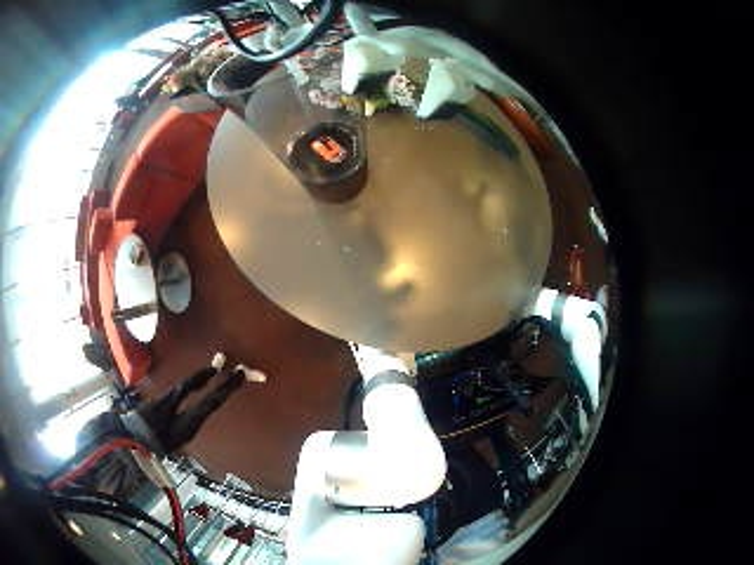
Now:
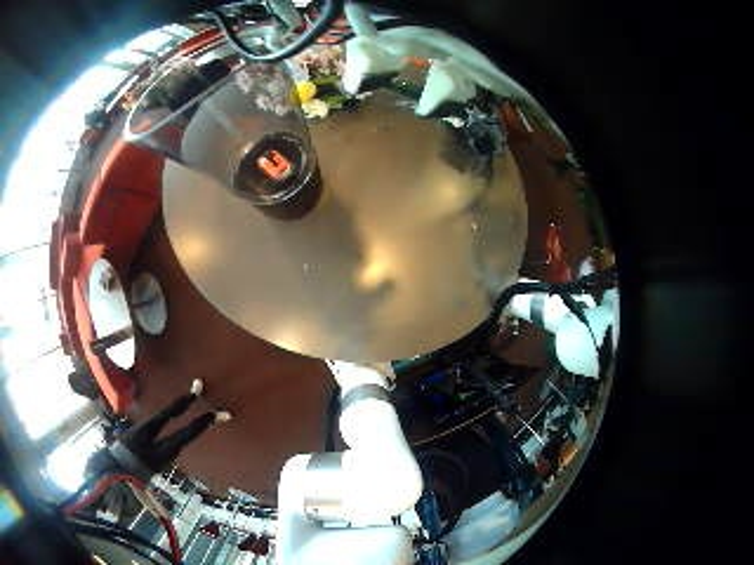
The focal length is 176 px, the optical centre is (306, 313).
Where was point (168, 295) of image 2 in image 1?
[194, 276]
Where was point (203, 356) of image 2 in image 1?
[222, 338]
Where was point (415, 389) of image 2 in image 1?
[435, 390]
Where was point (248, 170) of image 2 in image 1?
[303, 151]
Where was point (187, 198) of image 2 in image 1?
[232, 177]
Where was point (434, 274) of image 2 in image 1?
[466, 270]
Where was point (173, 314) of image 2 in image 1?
[197, 294]
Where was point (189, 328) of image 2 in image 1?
[212, 310]
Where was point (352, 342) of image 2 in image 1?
[381, 329]
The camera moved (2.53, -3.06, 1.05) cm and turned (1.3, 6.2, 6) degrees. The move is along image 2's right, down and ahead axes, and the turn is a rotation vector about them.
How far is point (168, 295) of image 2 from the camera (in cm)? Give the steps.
Same point in image 1: (194, 276)
Lens distortion: too large to triangulate
Depth ≈ 140.1 cm
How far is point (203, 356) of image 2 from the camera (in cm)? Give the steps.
Same point in image 1: (222, 338)
Lens distortion: too large to triangulate
Depth ≈ 150.1 cm
